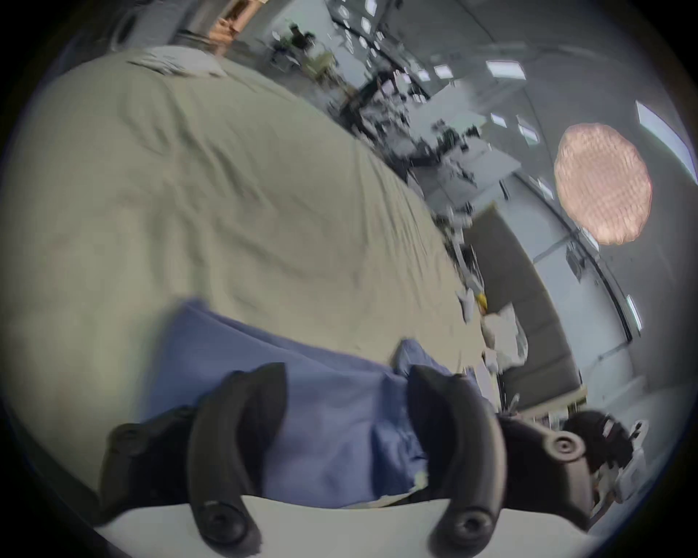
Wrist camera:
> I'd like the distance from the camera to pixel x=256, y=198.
22.1 cm
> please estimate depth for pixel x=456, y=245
84.5 cm
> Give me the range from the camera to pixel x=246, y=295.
16.2 cm
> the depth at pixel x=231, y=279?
15.8 cm
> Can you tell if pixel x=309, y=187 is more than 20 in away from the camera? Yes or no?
no
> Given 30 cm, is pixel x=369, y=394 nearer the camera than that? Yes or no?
yes
